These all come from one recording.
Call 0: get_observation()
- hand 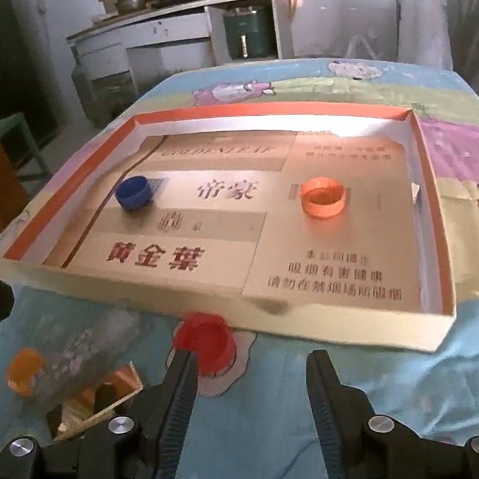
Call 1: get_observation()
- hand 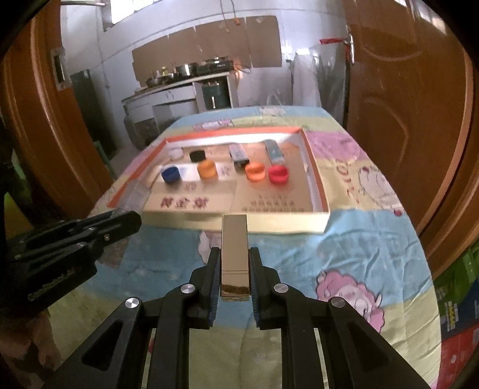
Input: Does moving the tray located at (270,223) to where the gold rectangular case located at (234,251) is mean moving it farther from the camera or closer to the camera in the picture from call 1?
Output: closer
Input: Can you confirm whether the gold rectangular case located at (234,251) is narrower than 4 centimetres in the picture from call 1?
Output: yes
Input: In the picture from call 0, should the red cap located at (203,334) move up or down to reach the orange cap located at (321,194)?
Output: up
